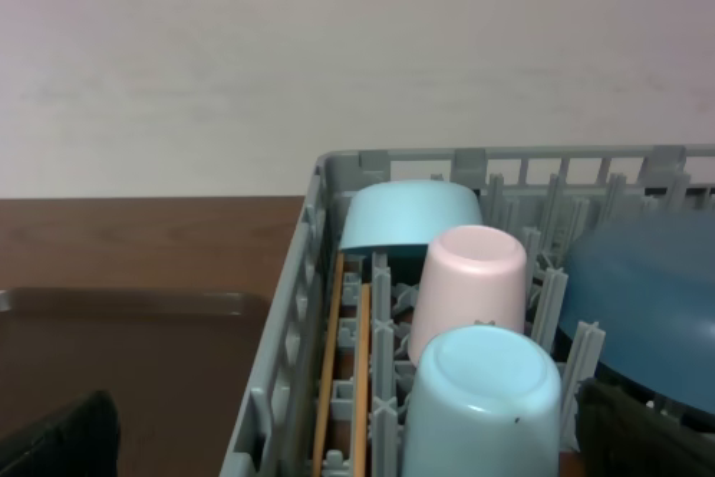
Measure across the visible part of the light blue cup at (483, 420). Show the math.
Actual size ~ 6.0 cm
Endpoints: (407, 420), (559, 420)
Size in the image = 559 - 407 = 152 px
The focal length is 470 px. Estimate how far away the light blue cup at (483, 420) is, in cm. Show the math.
Depth = focal length * actual size / size in the image = 470 * 6.0 / 152 = 18.6 cm
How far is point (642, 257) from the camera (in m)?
0.276
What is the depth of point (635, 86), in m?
0.526
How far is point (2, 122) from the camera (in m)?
0.619
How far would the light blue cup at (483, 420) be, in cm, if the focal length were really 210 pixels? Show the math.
Depth = focal length * actual size / size in the image = 210 * 6.0 / 152 = 8.3 cm
